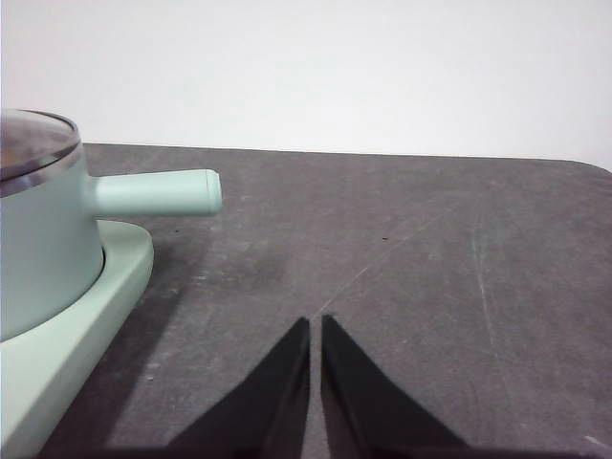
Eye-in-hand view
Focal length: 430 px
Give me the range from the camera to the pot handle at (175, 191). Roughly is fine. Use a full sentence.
The pot handle at (175, 191) appears at a camera distance of 28 cm.
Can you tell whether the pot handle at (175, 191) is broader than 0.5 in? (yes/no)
Yes
